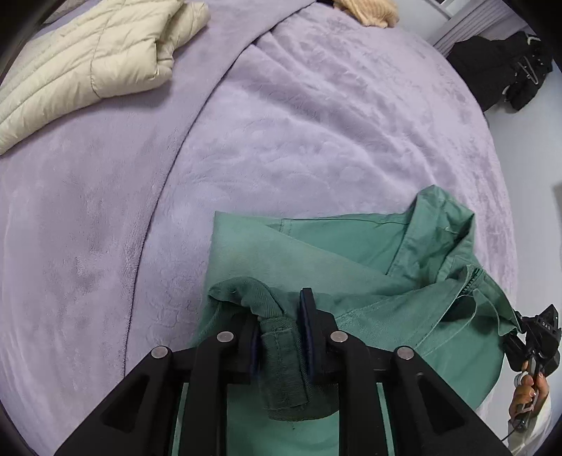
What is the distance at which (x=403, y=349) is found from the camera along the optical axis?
0.064 m

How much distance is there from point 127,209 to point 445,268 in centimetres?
34.8

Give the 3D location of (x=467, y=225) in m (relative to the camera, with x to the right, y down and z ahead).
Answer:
(0.257, -0.016, 0.217)

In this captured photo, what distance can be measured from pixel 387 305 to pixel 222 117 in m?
0.246

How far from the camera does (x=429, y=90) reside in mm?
356

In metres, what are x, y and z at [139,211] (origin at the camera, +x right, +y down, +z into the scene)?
(-0.118, -0.021, 0.149)

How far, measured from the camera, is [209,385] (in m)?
0.051

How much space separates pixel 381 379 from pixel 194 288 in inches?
5.76

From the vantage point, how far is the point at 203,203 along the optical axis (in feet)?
0.565

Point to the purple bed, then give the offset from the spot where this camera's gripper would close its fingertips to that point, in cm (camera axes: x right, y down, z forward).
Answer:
(315, 123), offset (3.8, -16.4, 8.8)

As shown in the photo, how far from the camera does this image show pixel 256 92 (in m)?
0.210

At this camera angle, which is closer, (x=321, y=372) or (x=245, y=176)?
(x=321, y=372)

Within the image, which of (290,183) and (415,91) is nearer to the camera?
(290,183)

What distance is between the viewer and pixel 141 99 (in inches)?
5.77

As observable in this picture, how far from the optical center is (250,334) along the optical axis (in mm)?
82

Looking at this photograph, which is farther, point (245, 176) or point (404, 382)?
point (245, 176)

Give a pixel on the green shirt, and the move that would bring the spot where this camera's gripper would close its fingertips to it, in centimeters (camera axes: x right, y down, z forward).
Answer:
[351,267], offset (6.2, -0.8, 5.4)

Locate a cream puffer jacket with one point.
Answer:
[80, 67]

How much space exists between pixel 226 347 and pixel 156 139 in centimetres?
18.0

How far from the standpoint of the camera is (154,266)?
154 millimetres
